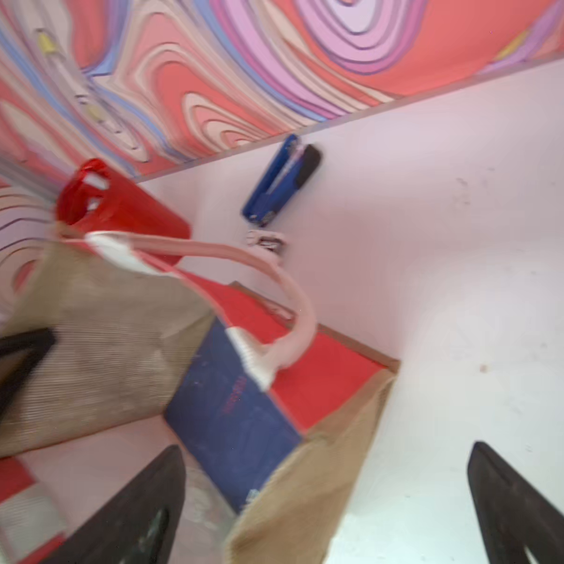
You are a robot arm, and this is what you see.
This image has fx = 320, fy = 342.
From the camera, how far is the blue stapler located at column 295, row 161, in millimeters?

roughly 506 millimeters

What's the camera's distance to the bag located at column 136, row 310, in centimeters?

roughly 30.8 centimeters

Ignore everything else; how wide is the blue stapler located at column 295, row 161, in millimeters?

roughly 56 millimeters

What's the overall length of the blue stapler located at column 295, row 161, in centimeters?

roughly 14.8 centimeters

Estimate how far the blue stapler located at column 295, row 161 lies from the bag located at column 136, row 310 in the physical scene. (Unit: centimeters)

roughly 31.6 centimeters

